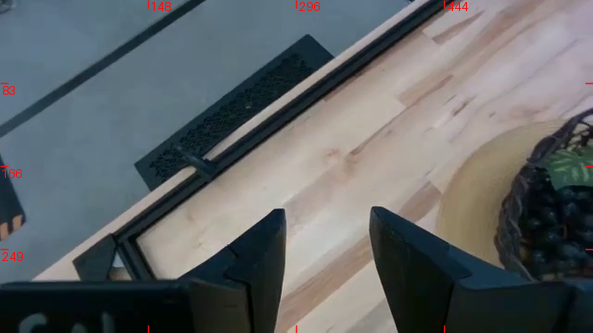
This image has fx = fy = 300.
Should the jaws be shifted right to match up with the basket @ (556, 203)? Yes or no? Yes.
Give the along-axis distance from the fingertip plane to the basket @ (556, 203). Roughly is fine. 8 inches.
